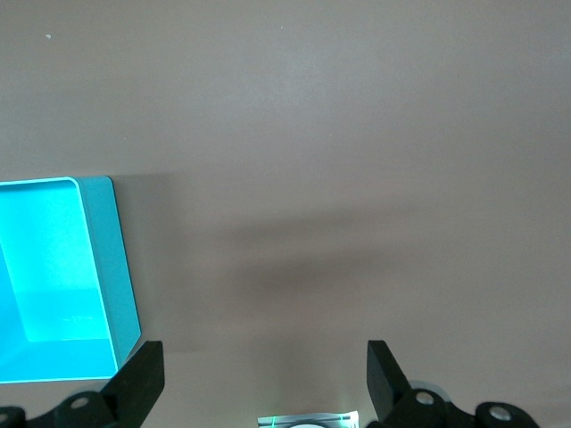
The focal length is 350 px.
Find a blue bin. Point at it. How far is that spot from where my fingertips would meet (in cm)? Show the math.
Where the fingertips would meet: at (266, 348), depth: about 16.4 cm
Blue bin: at (70, 327), depth: about 63.5 cm
Ahead = object depth - fingertip depth = 63.5 - 16.4 = 47.1 cm
Right of the fingertips: about -39.4 cm
Down from the fingertips: about 14.1 cm
Straight-line distance = sqrt(ahead^2 + right^2 + down^2) = sqrt(47.1^2 + (-39.4)^2 + 14.1^2) = 63.0 cm
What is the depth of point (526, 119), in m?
0.523
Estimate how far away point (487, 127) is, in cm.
52.8
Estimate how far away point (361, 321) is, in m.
0.617
